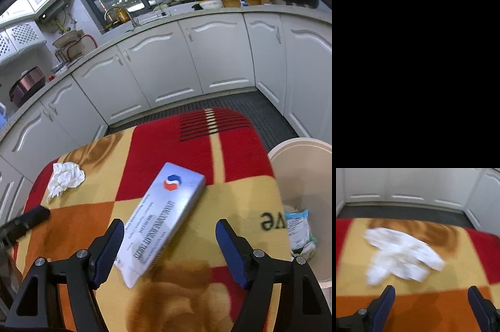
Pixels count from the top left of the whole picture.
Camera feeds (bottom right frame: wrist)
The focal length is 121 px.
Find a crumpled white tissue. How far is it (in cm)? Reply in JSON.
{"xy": [401, 257], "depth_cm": 16.2}
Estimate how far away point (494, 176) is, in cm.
83.5
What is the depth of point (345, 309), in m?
0.119
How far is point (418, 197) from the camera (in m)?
1.155
